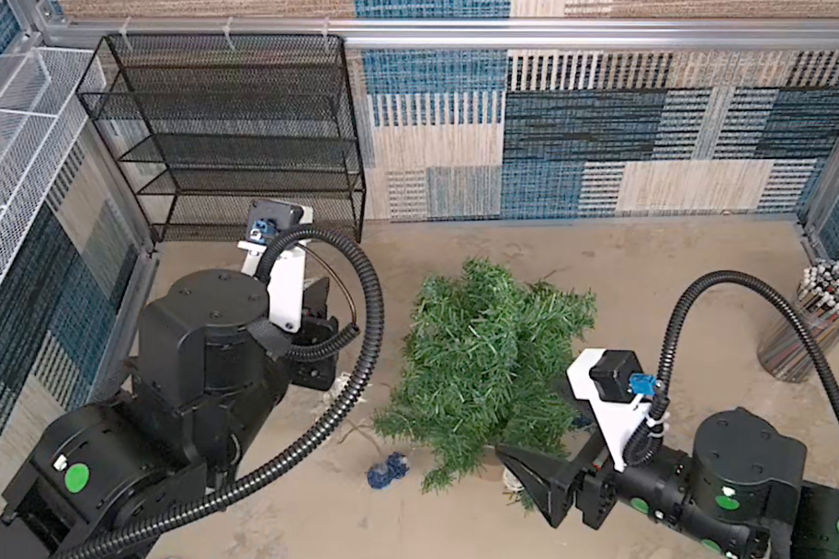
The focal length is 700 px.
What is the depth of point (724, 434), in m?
0.47
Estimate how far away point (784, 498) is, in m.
0.45
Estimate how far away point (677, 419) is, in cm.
99.6
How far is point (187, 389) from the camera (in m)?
0.39
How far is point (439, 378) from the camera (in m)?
0.68
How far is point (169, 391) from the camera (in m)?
0.39
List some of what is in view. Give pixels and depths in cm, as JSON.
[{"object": "black wire shelf rack", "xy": [215, 137], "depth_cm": 113.1}]
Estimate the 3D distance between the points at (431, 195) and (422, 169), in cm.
5.9
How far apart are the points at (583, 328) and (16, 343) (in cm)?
72.6
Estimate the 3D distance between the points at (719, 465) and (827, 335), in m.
0.59
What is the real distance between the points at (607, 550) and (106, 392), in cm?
66.1
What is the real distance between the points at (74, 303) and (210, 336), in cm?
79.6
